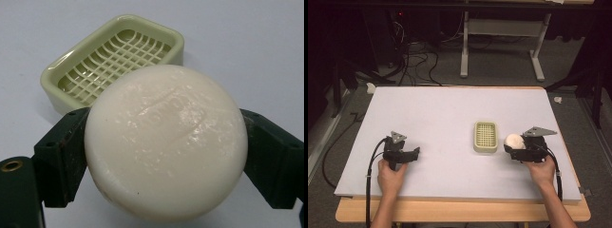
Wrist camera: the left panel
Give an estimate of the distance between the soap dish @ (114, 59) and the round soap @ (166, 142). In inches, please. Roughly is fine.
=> approximately 6 inches
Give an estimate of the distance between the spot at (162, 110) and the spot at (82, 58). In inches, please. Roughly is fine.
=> approximately 6 inches
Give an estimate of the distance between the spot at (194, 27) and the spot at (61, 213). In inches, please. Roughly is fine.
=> approximately 9 inches
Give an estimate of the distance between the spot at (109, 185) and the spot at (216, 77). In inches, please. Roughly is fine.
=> approximately 7 inches
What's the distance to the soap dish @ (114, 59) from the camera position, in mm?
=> approximately 209 millimeters
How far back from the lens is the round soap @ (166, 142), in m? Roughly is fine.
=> approximately 0.07 meters
